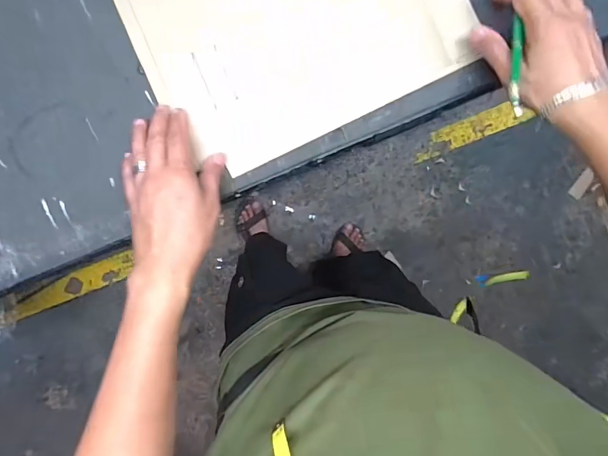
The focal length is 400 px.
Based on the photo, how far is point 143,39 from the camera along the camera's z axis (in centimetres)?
42.1

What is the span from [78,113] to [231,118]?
17.1 centimetres

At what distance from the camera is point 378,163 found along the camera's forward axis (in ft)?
4.397

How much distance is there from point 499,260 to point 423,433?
1.278 meters

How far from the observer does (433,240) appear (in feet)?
4.585

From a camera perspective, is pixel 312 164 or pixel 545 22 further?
pixel 312 164

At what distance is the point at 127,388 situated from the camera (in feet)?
1.042

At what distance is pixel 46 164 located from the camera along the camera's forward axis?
429mm

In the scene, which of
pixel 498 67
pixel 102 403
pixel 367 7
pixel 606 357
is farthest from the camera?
pixel 606 357

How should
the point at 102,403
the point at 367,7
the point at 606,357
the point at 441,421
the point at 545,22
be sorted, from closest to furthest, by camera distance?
the point at 441,421 → the point at 102,403 → the point at 545,22 → the point at 367,7 → the point at 606,357

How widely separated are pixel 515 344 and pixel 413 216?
58.7 cm

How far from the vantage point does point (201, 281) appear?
1304 millimetres

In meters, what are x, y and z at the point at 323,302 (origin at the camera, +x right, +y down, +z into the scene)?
(0.025, 0.095, 0.516)

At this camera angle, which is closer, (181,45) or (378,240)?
(181,45)

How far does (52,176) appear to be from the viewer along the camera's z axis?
16.91 inches

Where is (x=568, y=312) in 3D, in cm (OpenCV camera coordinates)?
(89.9, 28.3, 139.7)

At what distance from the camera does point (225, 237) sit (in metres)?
1.316

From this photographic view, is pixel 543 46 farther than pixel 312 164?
No

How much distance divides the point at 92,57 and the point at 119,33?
0.041 metres

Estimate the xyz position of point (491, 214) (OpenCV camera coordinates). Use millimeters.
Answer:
(642, -50, 1382)

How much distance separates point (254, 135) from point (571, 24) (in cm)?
31.7

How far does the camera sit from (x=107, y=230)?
0.433 metres

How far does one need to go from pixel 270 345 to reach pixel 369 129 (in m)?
0.281
